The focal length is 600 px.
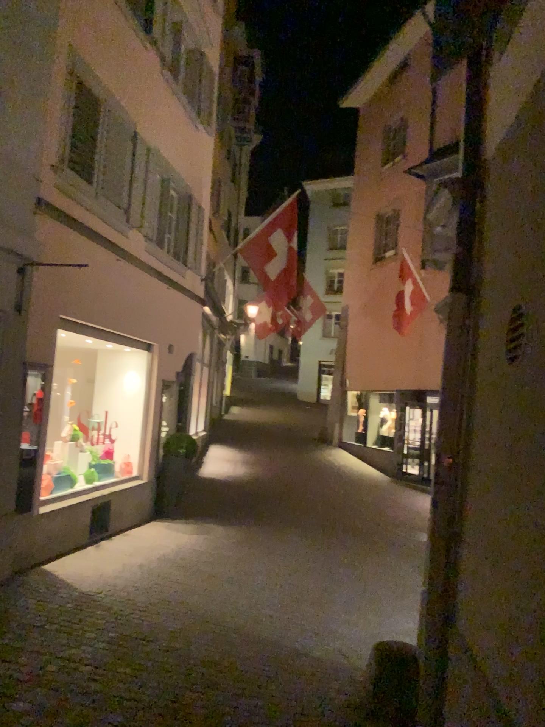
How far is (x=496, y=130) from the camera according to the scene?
3039mm

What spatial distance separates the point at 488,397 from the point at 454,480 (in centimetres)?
70

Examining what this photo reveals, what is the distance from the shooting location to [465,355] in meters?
3.24

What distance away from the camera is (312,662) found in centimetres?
449

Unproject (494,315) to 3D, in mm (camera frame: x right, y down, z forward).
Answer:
(1121, -203, 3035)

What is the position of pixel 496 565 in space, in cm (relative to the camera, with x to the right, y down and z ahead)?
(94, 87, 251)

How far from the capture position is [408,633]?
16.0 feet

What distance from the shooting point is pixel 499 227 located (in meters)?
3.12

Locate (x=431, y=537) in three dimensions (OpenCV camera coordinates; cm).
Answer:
(92, 104, 347)

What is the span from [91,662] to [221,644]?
1.03 metres

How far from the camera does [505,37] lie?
116 inches

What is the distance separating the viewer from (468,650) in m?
2.65

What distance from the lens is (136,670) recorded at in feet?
13.4

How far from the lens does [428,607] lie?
342cm
